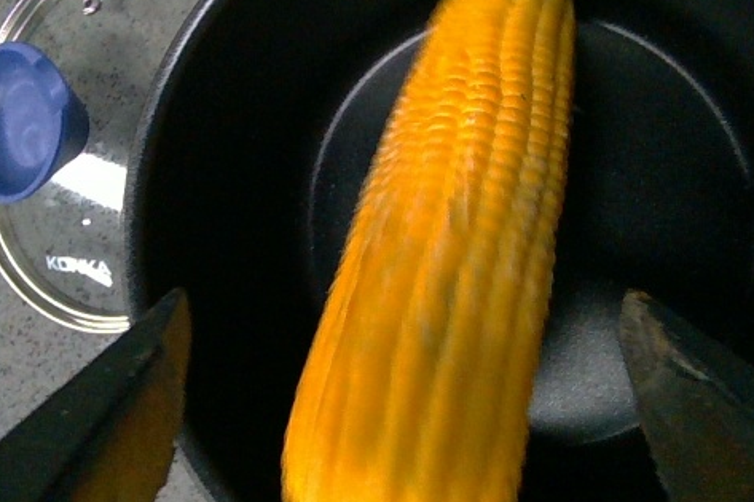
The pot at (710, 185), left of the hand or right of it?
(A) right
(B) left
A

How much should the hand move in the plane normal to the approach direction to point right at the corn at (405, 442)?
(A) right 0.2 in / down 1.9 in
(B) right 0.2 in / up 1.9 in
A

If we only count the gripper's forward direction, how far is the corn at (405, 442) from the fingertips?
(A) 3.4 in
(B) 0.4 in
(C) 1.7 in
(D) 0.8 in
B

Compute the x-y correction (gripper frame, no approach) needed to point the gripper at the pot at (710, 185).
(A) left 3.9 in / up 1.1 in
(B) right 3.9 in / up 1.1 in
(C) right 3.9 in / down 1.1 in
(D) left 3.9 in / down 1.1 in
C

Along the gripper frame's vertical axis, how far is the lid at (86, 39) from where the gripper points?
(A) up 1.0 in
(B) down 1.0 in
B

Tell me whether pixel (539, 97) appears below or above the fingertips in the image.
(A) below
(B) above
B

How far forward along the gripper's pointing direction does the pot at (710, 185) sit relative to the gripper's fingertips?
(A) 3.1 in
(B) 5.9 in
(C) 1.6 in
A

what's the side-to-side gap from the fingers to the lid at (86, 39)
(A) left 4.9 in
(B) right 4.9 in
A

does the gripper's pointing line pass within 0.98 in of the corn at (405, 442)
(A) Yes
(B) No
B

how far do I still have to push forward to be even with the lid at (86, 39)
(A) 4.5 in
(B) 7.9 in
B

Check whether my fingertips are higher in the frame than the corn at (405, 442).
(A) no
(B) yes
B

